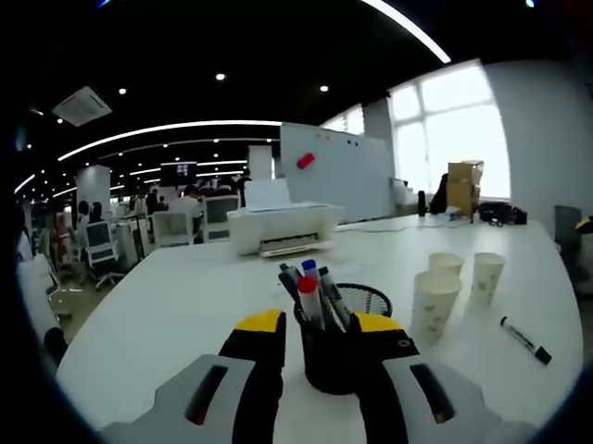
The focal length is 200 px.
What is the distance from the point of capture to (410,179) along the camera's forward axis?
2626 mm

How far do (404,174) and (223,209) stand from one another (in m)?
2.567

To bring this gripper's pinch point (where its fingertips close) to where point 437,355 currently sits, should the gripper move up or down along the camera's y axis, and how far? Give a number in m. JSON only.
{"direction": "down", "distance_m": 0.118}

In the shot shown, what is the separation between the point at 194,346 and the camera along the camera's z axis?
200 mm

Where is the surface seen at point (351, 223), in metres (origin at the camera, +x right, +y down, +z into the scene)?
(0.258, 0.004, 1.294)

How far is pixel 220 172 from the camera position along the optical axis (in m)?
4.836

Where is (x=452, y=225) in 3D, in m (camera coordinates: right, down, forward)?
(0.867, 0.015, 0.990)

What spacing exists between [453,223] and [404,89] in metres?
2.464

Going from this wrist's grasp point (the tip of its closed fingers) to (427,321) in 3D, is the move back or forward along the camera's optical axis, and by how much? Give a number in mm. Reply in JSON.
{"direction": "forward", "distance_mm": 72}

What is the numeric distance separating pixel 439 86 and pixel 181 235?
3799 millimetres

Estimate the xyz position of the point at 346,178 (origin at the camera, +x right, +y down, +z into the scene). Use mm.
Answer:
(222, -293, 1244)

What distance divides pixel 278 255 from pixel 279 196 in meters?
0.409

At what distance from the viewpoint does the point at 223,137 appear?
4346 mm

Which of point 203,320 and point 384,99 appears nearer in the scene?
point 203,320

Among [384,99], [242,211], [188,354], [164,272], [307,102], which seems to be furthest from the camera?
[307,102]

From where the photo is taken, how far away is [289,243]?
0.737 m

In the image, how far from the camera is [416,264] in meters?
0.486

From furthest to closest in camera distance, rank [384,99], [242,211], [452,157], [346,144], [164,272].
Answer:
[384,99]
[452,157]
[346,144]
[242,211]
[164,272]

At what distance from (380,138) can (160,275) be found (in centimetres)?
336.7

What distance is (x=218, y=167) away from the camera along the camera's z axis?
4.818 metres

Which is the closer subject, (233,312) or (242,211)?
(233,312)

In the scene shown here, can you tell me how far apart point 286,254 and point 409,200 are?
220.7 cm

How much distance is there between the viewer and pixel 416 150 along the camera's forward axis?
240.1cm

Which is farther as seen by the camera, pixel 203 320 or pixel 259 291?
pixel 259 291

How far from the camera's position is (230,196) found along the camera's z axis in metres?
2.056

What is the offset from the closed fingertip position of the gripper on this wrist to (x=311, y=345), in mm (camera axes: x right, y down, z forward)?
(1, 51, 14)

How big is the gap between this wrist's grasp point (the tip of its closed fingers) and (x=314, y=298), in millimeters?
12
